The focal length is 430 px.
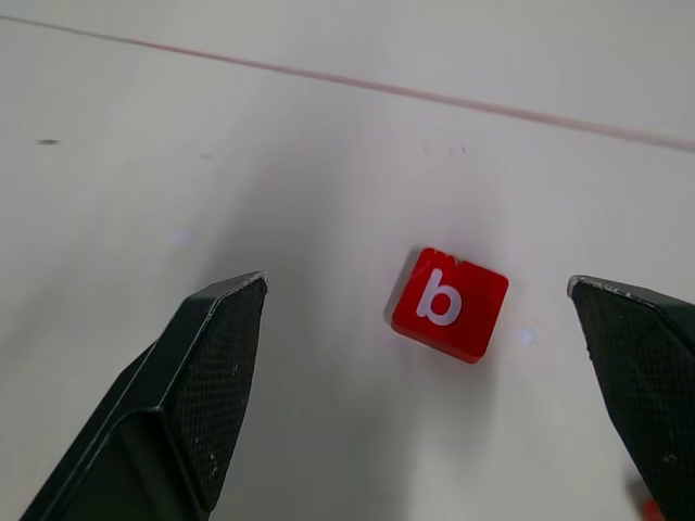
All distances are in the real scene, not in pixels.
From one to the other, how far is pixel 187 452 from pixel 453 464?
99mm

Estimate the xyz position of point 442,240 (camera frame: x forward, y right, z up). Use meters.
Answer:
(0.171, 0.040, 0.008)

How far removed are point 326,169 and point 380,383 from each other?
3.69 inches

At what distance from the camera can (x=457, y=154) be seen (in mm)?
194

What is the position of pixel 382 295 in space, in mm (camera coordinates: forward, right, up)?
(160, 15, -13)

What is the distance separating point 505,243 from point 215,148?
5.14 inches

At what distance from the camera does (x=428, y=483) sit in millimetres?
131

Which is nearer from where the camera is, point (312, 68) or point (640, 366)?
point (640, 366)

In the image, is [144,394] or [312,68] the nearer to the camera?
[144,394]

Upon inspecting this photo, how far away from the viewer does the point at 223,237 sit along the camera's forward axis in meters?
0.170

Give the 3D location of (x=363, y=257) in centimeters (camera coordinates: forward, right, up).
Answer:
(16.7, 0.8, 0.1)

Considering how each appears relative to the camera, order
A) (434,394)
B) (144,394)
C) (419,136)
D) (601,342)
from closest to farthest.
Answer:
(144,394)
(601,342)
(434,394)
(419,136)

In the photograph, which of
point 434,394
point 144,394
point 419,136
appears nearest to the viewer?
point 144,394

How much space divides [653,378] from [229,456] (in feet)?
0.243

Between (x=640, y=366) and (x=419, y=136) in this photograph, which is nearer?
(x=640, y=366)

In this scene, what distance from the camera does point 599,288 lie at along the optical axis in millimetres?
88

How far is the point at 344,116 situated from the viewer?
0.665 ft

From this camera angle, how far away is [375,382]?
0.145 meters

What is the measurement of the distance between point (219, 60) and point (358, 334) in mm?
155

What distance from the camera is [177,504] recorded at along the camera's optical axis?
0.064 metres

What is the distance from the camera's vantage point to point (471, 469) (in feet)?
0.436

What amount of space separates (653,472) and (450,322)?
76 mm

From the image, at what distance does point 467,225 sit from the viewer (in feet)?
0.574
